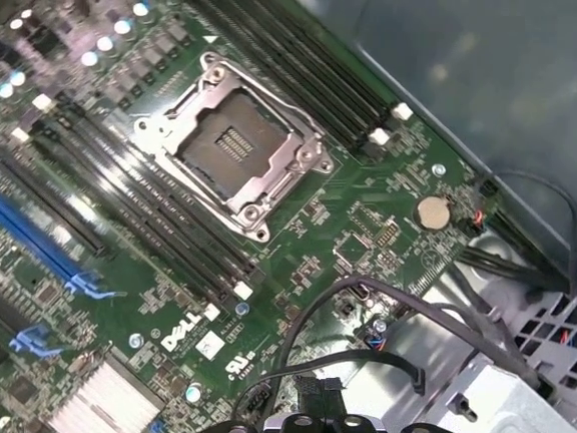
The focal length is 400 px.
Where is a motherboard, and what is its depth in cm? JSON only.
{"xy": [196, 162], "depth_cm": 22.8}
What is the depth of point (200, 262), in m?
0.227
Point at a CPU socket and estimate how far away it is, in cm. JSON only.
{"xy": [234, 144], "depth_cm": 23.1}
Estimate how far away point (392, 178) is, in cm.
23.9
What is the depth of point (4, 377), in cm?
21.8
